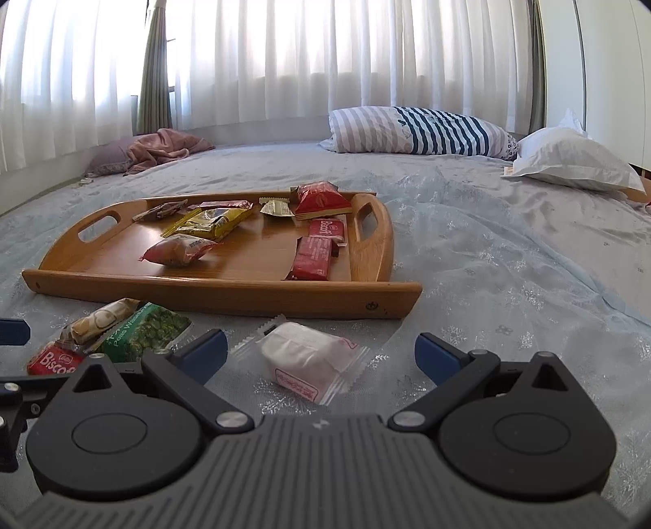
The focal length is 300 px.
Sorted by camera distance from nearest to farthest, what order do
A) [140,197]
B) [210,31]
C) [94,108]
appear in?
1. [140,197]
2. [94,108]
3. [210,31]

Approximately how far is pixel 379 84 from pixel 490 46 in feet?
2.477

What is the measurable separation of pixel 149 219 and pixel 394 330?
1.157 feet

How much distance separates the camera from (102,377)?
67 mm

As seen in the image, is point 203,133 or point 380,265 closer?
point 380,265

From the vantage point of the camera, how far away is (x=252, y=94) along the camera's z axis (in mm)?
1524

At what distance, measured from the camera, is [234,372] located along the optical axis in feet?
0.484

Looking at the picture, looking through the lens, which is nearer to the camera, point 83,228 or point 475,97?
point 83,228

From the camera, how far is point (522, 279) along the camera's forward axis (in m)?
0.224

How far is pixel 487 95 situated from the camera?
4.553 ft

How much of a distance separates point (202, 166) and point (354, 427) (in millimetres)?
979

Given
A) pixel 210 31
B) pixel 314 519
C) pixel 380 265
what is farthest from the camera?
pixel 210 31

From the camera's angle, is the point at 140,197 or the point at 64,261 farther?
the point at 140,197

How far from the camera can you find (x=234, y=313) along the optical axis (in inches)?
7.61

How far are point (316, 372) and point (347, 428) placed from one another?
8.1 centimetres

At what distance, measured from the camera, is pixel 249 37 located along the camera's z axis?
1365 mm

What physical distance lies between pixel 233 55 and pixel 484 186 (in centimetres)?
156.4

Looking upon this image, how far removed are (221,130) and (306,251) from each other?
1.691m

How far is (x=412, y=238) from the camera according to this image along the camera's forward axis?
0.980ft

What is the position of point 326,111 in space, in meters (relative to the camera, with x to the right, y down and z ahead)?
(0.027, -0.819, 1.550)

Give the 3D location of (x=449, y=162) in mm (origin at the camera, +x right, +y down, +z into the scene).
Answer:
(448, -337, 964)

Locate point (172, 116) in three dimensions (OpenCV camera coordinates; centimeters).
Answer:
(-90.8, -86.5, 154.2)

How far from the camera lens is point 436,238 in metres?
0.296
